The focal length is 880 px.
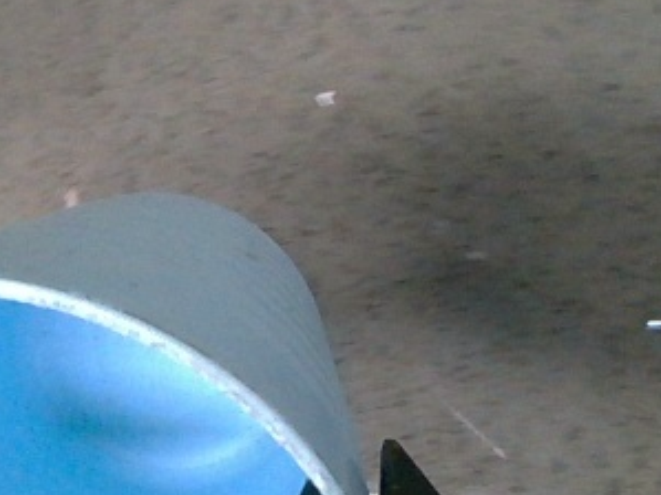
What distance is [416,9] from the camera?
28.5 centimetres

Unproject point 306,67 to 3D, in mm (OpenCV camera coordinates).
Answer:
(-9, -60, 297)

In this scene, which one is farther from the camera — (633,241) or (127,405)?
(633,241)

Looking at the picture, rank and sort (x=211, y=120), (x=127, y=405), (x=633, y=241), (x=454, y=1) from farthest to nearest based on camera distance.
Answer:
1. (x=211, y=120)
2. (x=454, y=1)
3. (x=633, y=241)
4. (x=127, y=405)

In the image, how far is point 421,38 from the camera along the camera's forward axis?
284mm

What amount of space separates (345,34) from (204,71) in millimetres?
53

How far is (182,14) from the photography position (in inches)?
12.47

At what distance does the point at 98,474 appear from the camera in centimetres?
16.9

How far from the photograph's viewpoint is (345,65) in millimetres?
292

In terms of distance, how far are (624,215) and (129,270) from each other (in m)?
0.199

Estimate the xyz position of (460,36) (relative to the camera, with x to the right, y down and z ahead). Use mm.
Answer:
(40, -66, 279)

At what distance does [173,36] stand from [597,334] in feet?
0.583

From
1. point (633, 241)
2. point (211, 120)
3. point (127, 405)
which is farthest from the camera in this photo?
point (211, 120)

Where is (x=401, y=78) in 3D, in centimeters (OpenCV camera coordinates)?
(2.2, -5.4, 28.5)

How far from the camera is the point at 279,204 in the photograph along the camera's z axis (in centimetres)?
29.6

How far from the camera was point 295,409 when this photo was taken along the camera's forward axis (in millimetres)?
80

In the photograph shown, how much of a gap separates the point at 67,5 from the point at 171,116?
0.068 meters

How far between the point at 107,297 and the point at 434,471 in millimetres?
212

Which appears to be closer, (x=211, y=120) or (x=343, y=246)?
(x=343, y=246)

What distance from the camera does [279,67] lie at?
30.1 cm

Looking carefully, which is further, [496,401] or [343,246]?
[343,246]

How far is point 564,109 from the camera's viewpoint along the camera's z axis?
26.6cm
